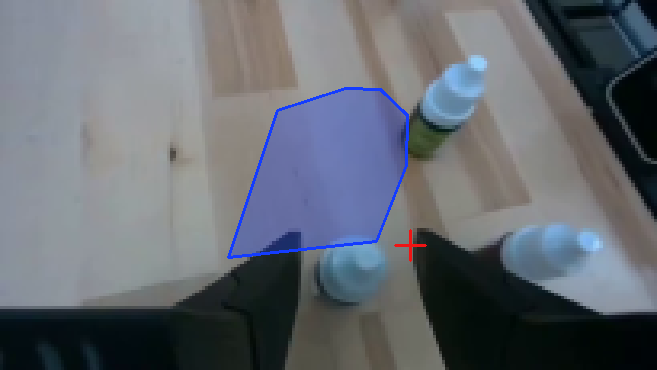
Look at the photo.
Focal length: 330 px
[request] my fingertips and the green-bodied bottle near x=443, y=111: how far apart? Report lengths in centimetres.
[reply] 5.5 centimeters
